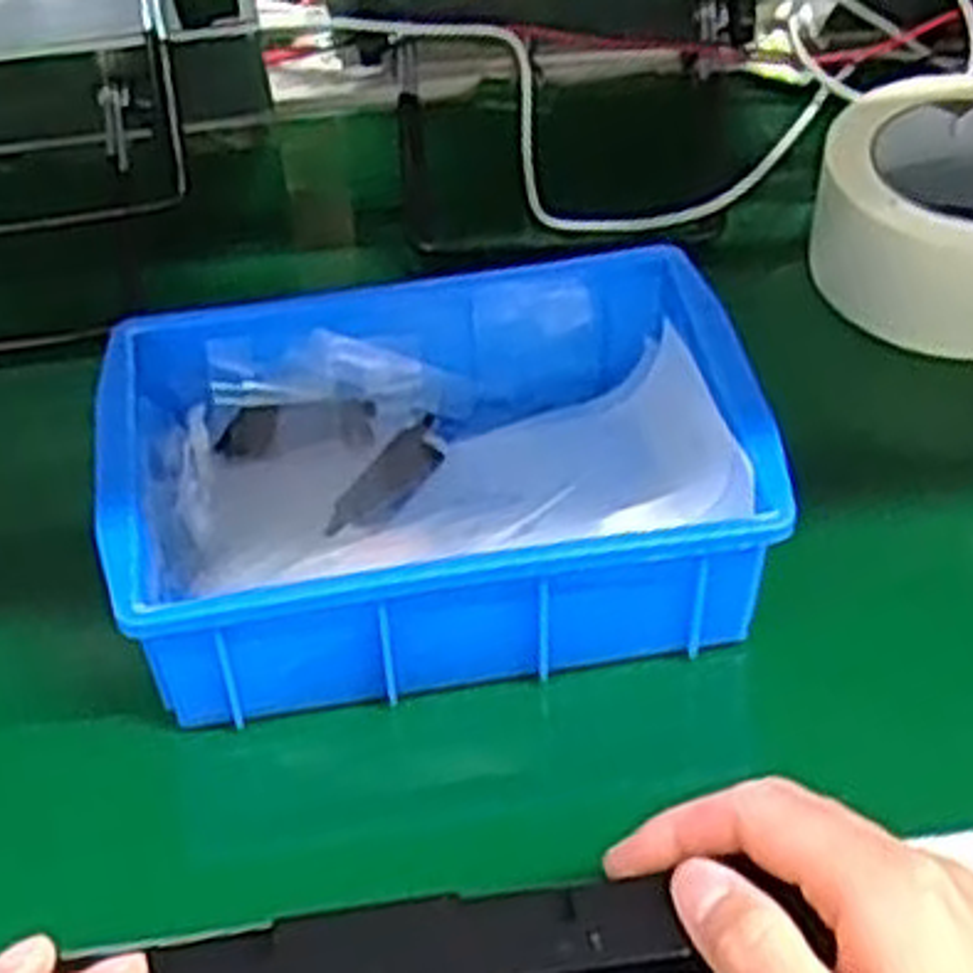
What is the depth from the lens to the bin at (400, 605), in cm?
49.6
